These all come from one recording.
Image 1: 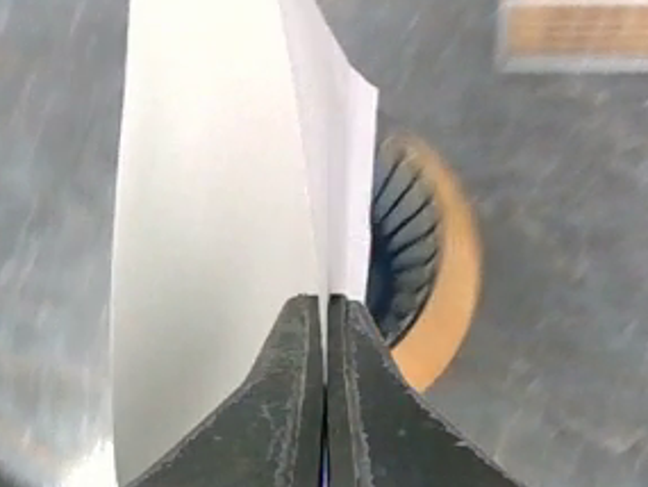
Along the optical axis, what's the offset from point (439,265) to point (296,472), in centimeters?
-25.0 cm
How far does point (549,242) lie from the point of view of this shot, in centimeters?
49.7 cm
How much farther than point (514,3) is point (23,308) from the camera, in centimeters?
8.3 cm
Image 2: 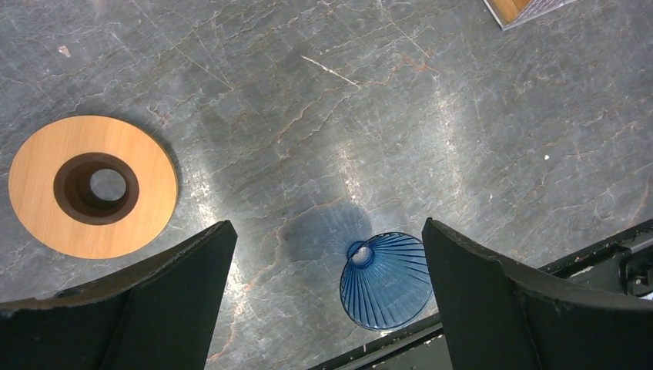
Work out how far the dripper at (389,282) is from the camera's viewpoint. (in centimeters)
34.9 cm
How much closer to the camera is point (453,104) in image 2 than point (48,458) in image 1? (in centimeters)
12.6 cm
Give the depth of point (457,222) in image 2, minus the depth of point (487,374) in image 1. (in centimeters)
-7.9 cm
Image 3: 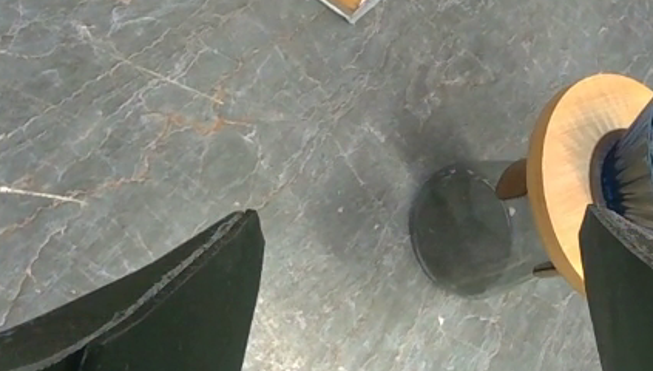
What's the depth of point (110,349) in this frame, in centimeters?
8.4 cm
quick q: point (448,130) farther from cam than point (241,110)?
yes
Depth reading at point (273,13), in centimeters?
41.0 cm
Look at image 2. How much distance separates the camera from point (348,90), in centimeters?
34.8 cm
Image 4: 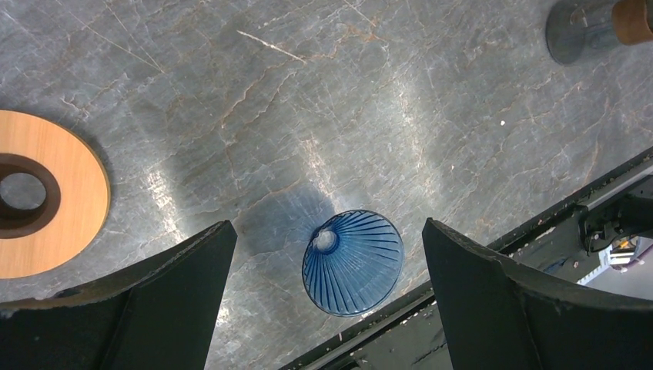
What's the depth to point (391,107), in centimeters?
37.0 cm
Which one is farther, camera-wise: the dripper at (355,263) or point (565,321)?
the dripper at (355,263)
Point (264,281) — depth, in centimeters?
33.9 cm
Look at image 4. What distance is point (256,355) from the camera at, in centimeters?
34.5 cm
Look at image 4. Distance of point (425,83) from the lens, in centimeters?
38.3 cm
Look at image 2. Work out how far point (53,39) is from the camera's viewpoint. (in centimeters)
27.2 cm
